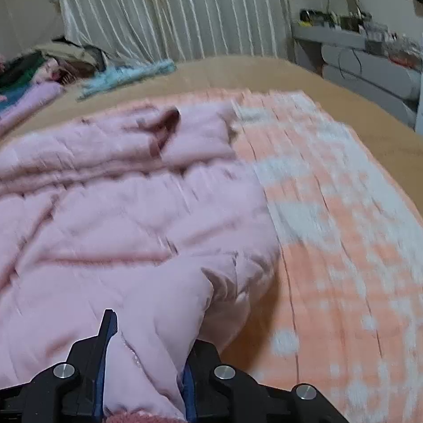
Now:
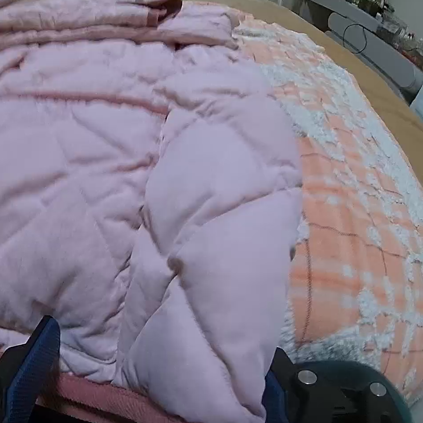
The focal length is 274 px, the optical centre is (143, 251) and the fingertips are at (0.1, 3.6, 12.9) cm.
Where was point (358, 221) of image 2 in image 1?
[350, 317]
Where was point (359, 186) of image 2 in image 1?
[356, 274]
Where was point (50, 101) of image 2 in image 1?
[82, 265]
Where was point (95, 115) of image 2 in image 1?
[116, 281]
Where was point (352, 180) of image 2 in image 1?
[349, 271]
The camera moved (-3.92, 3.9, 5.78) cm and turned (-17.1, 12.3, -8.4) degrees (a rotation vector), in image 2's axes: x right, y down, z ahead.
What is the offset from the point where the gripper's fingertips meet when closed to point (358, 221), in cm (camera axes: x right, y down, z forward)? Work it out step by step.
Match in image 1: (350, 317)
Lens distortion: too large to triangulate
Depth by eye ≈ 16.1 cm
Right of the camera ≈ 16.5 cm
Down from the camera ≈ -2.2 cm
Offset = (right, down, depth) − fingertips = (16.5, -2.2, 16.1) − (0.1, 3.6, 12.9) = (16.4, -5.8, 3.2) cm
Would closing now pinch that exact spot? no
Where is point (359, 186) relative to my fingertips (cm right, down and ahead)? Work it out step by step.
Match in image 1: (356, 274)
Lens distortion: too large to triangulate
Depth by eye ≈ 18.1 cm
Right of the camera ≈ 19.0 cm
Down from the camera ≈ -5.7 cm
Offset = (right, down, depth) − fingertips = (19.0, -5.7, 18.1) − (0.1, 3.6, 12.9) = (18.9, -9.3, 5.2) cm
Would closing now pinch that exact spot? no
